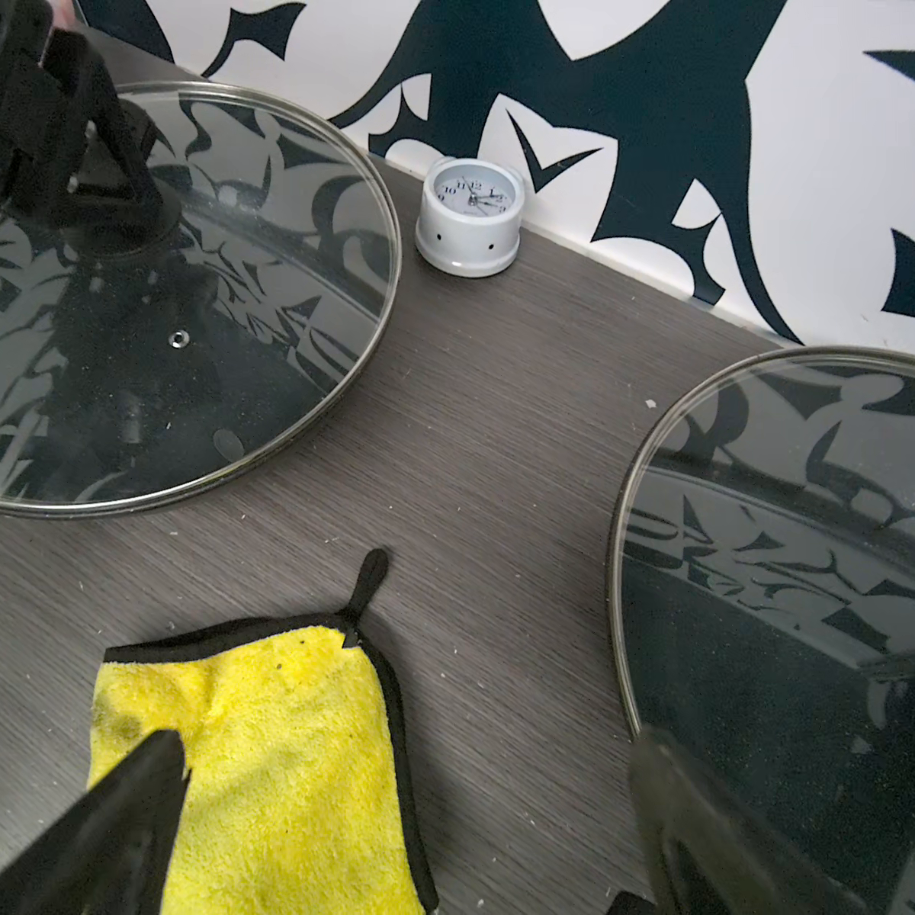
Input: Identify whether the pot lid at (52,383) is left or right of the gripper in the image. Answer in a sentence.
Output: To grasp the pot lid at (52,383), the jaws have to slide left.
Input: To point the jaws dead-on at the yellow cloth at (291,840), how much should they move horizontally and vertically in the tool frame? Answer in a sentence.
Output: Aligning the claw with the yellow cloth in the gripper's frame takes 2.4 inches to the left and 6.0 inches down.
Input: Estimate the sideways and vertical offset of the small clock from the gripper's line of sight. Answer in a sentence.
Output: The in-plane displacement between the gripper axis and the small clock amounts to 1.2 inches to the right and 2.7 inches up.
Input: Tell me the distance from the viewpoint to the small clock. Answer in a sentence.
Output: The z-distance from the camera to the small clock is 15.0 inches.
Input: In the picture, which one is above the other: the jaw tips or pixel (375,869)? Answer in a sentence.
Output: The jaw tips appear above pixel (375,869) in the picture.
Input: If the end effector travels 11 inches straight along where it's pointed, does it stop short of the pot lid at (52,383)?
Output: Nope
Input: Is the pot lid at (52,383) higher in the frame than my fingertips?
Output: Yep.
